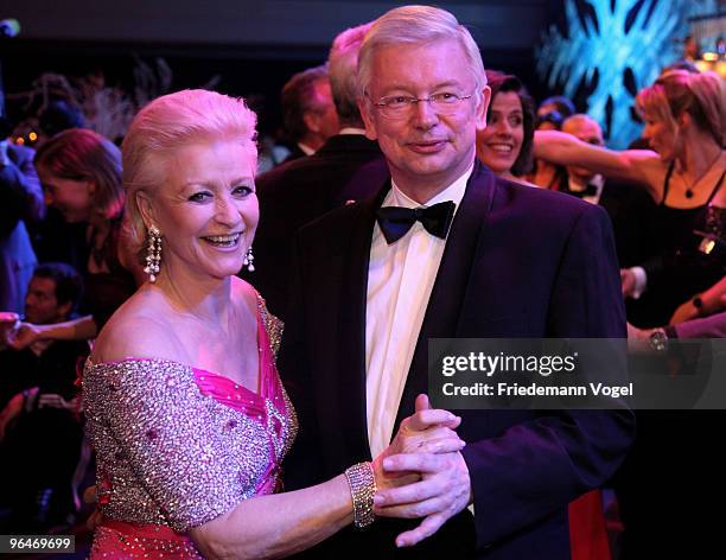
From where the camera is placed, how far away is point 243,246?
188cm

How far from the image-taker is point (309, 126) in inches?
157

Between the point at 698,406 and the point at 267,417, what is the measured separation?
1680 mm

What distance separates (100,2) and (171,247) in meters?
8.33

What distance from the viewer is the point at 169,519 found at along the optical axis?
67.8 inches

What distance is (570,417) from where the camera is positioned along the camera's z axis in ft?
5.50

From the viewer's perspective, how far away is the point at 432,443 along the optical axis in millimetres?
1583

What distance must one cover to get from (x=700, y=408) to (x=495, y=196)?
61.8 inches

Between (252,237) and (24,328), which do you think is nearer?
(252,237)

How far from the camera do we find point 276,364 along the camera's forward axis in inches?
80.4

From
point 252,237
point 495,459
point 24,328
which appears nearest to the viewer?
point 495,459

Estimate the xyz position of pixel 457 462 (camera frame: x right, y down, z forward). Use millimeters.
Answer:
(155, 298, 1606)

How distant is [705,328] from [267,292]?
1352 mm

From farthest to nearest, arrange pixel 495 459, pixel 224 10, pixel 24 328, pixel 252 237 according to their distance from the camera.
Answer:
pixel 224 10 > pixel 24 328 > pixel 252 237 > pixel 495 459

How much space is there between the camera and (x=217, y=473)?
1689 millimetres

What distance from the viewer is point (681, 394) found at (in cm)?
300

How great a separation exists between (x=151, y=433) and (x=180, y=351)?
0.18 meters

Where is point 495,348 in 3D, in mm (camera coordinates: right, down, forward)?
(229, 118, 1700)

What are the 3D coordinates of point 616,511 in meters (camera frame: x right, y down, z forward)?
(1.17, 1.07, 4.53)

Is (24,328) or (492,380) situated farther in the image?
(24,328)

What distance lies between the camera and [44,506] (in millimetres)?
4086

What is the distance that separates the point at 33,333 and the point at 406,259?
2.44 metres

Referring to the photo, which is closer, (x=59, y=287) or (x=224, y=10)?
(x=59, y=287)
